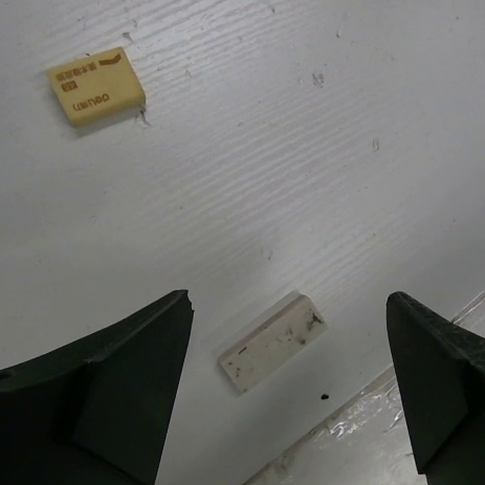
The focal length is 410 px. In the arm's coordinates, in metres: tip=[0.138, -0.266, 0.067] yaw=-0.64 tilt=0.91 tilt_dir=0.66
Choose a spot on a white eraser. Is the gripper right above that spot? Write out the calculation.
White eraser: pixel (296, 325)
Going straight down, the gripper lands at: (252, 284)
Error right in the picture ≈ 0.023 m
Error up in the picture ≈ -0.022 m
Picture right, in the arm's axes = (cos(yaw), sin(yaw)) = (cos(-0.64), sin(-0.64)) = (0.802, -0.597)
Picture up, in the arm's axes = (-sin(yaw), cos(yaw)) = (0.597, 0.802)
Move = error right * picture right + error up * picture up = 0.023 * (0.802, -0.597) + (-0.022) * (0.597, 0.802) = (0.005, -0.031) m
Target = tip + move = (0.138, -0.266) + (0.005, -0.031) = (0.143, -0.297) m
Distance to move = sqrt(0.005^2 + (-0.031)^2) = 0.031 m
Lined up (within 0.02 m)? 0.031 >= 0.02, so no
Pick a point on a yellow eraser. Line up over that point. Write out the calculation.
Yellow eraser: pixel (98, 86)
Going straight down, the gripper lands at: (252, 284)
Error right in the picture ≈ -0.067 m
Error up in the picture ≈ 0.086 m
Picture right, in the arm's axes = (cos(yaw), sin(yaw)) = (cos(-0.64), sin(-0.64)) = (0.802, -0.597)
Picture up, in the arm's axes = (-sin(yaw), cos(yaw)) = (0.597, 0.802)
Move = error right * picture right + error up * picture up = -0.067 * (0.802, -0.597) + 0.086 * (0.597, 0.802) = (-0.002, 0.109) m
Target = tip + move = (0.138, -0.266) + (-0.002, 0.109) = (0.136, -0.157) m
Distance to move = sqrt((-0.002)^2 + 0.109^2) = 0.109 m
Lined up to begin with (within 0.02 m)? 0.109 >= 0.02, so no
